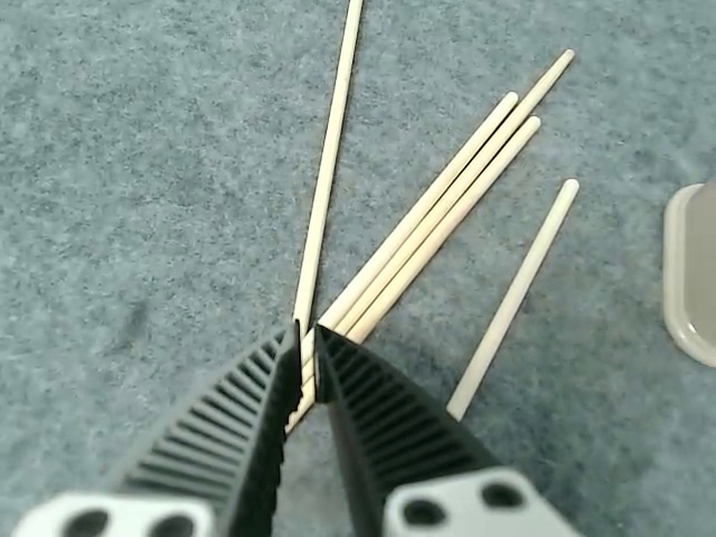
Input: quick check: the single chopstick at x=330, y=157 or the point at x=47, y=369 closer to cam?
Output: point at x=47, y=369
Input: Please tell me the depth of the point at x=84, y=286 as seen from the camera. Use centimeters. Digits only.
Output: 17.8
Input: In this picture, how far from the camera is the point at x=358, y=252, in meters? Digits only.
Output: 0.187
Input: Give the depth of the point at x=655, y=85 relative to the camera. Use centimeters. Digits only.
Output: 22.1
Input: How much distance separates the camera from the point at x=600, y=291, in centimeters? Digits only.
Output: 18.4
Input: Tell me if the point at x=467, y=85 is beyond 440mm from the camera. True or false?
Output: false
